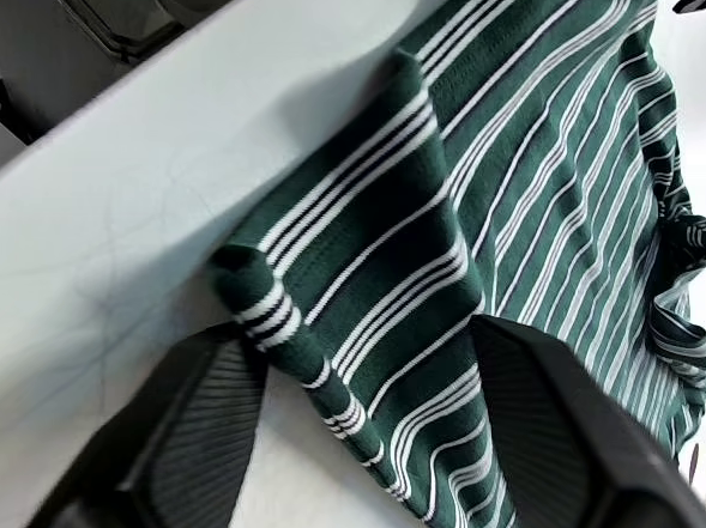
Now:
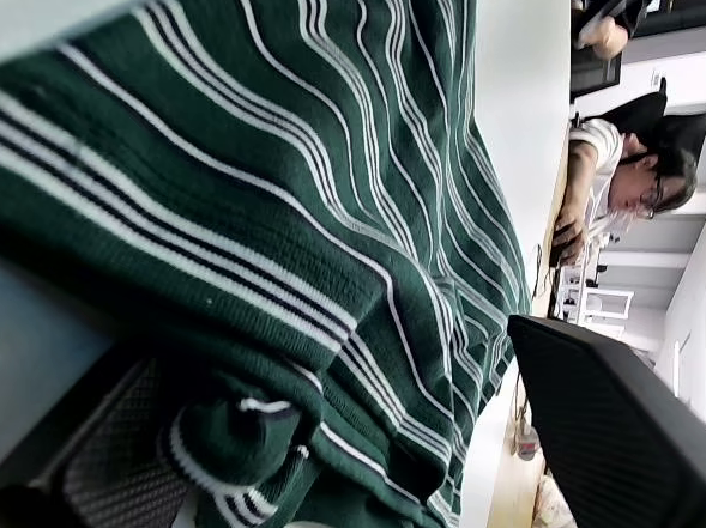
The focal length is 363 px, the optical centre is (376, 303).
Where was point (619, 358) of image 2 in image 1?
on the gripper
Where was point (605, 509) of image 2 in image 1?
on the gripper
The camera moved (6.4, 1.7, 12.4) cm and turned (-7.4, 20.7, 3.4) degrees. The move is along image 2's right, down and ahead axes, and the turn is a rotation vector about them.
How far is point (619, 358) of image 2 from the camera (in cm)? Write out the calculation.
Match in image 1: it moves with the camera, so can't triangulate
Estimated depth ≈ 6.6 cm
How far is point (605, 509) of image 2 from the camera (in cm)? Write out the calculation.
Match in image 1: it moves with the camera, so can't triangulate
Estimated depth ≈ 6.6 cm
